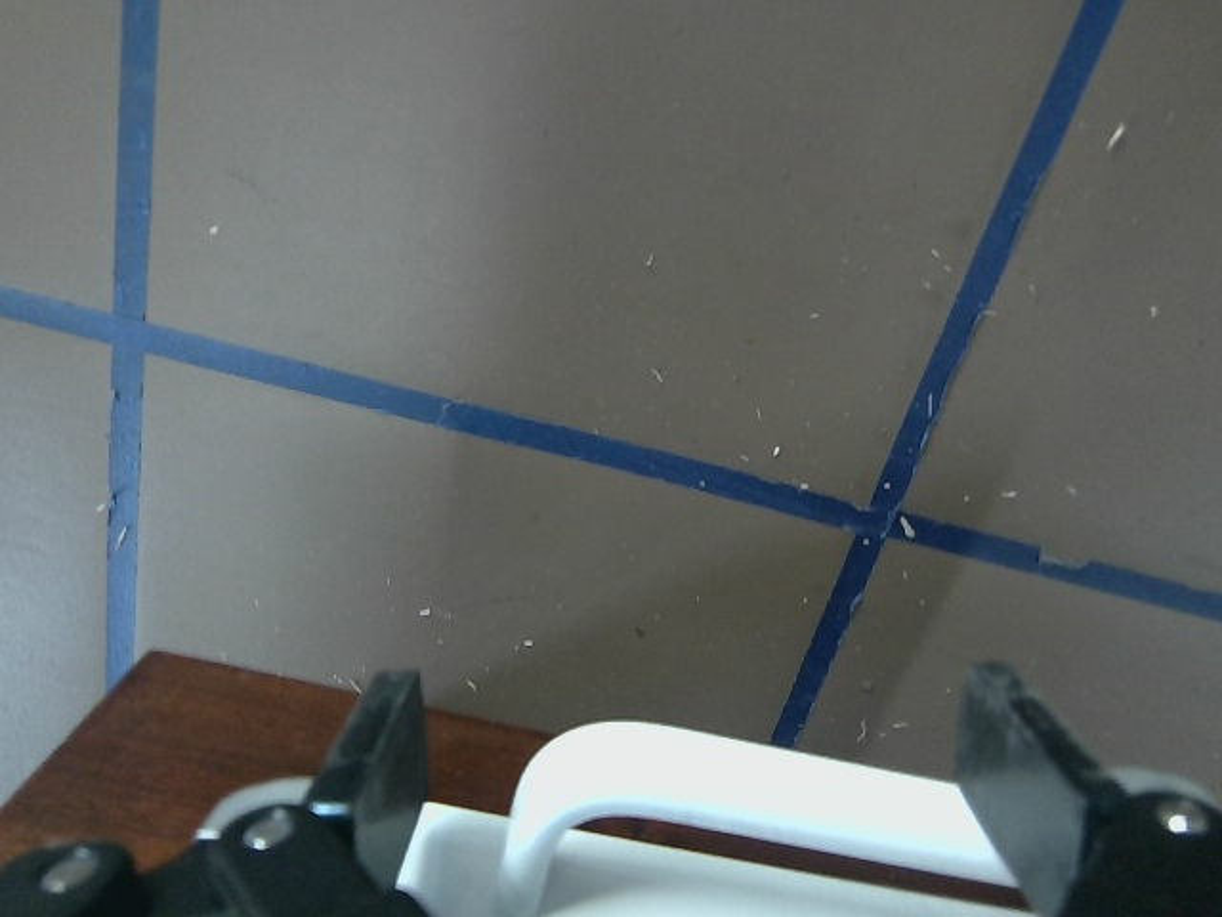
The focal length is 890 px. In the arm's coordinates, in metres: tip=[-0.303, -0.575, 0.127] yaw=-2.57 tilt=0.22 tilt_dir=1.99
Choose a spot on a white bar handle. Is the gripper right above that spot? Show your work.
White bar handle: at (604, 768)
Spot straight below the gripper: (685, 416)
Gap right in the picture ≈ -0.015 m
Gap up in the picture ≈ -0.022 m
Picture right, in the arm's axes = (cos(yaw), sin(yaw)) = (cos(-2.57), sin(-2.57)) = (-0.841, -0.541)
Picture up, in the arm's axes = (-sin(yaw), cos(yaw)) = (0.541, -0.841)
Move = gap right × picture right + gap up × picture up = -0.015 × (-0.841, -0.541) + (-0.022) × (0.541, -0.841) = (0.001, 0.027) m
New position = tip + move = (-0.303, -0.575) + (0.001, 0.027) = (-0.302, -0.548) m
Length of the move = √(0.001² + 0.027²) = 0.027 m
Lined up (within 0.02 m)? 0.027 ≥ 0.02, so no
